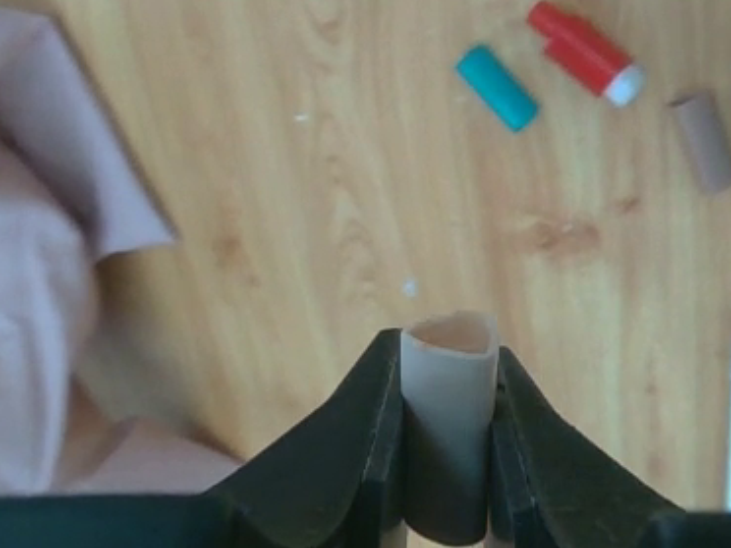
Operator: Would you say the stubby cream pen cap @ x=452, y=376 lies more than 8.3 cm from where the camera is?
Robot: Yep.
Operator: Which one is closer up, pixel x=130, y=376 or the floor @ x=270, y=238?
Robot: The floor @ x=270, y=238.
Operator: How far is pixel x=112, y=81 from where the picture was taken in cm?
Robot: 40.8 cm.
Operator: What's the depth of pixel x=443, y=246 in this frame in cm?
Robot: 33.7 cm.
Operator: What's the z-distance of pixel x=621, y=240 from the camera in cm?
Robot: 28.7 cm.
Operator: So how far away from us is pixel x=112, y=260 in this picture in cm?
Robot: 48.7 cm.
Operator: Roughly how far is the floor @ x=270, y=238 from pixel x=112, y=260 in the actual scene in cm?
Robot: 13.1 cm.
